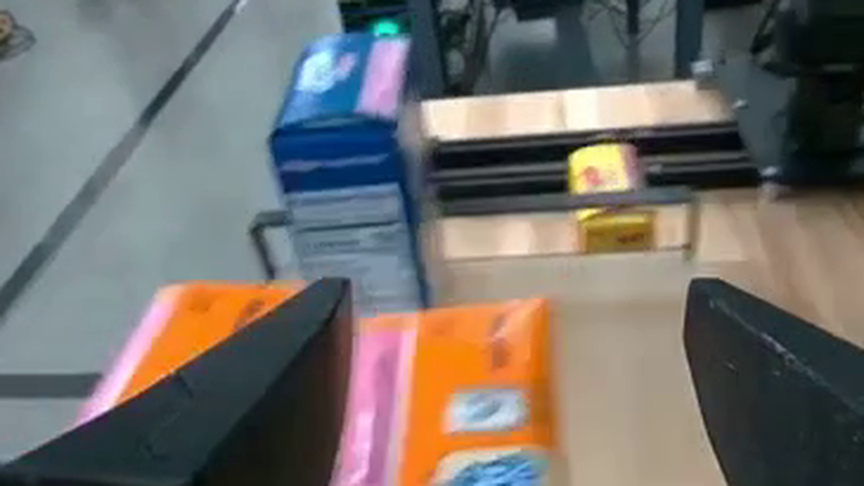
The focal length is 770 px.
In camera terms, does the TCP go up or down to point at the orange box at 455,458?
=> Down.
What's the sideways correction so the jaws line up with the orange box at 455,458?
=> 0.4 in left.
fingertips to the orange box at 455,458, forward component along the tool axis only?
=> 0.3 in.
